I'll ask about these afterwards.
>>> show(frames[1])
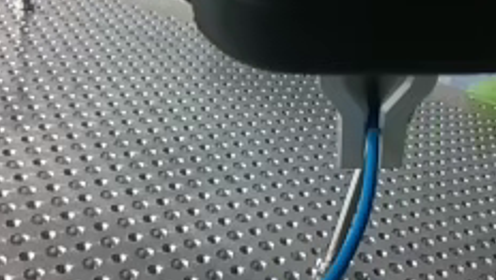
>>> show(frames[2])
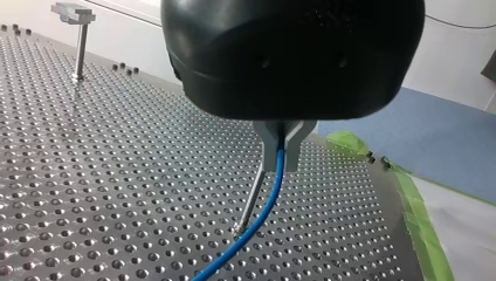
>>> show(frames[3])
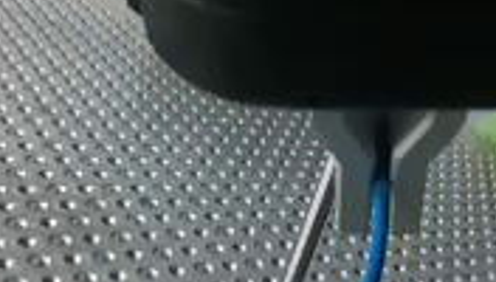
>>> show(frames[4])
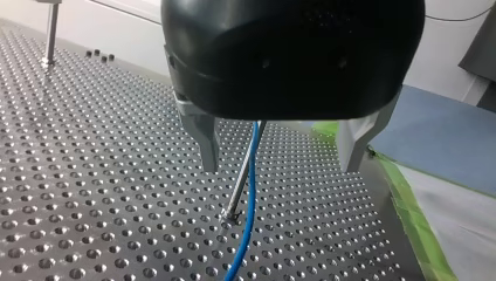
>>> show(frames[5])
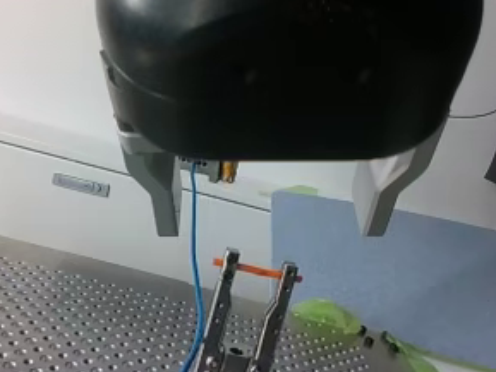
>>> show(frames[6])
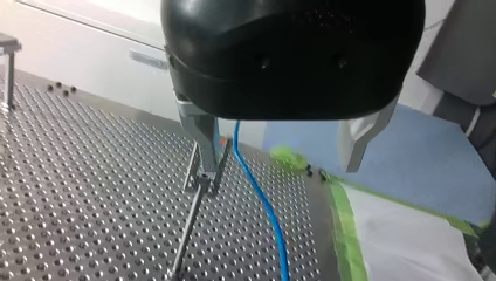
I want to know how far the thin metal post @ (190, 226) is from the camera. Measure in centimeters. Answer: 35.2 cm
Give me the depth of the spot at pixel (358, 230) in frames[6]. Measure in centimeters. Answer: 58.5 cm
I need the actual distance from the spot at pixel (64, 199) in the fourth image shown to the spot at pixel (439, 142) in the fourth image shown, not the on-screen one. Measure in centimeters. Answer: 84.8 cm
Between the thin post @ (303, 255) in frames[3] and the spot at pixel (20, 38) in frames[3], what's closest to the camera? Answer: the thin post @ (303, 255) in frames[3]
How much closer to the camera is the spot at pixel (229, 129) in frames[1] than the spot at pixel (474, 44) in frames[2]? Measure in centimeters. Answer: 67.3 cm
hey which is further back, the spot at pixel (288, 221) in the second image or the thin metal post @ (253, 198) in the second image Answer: the spot at pixel (288, 221) in the second image
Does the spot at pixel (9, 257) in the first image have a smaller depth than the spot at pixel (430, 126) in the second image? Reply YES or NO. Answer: YES
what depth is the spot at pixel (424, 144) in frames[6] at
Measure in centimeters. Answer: 102.0 cm
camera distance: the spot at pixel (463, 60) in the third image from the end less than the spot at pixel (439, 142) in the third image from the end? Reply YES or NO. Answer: NO
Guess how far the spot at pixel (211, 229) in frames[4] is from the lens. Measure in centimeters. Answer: 31.1 cm
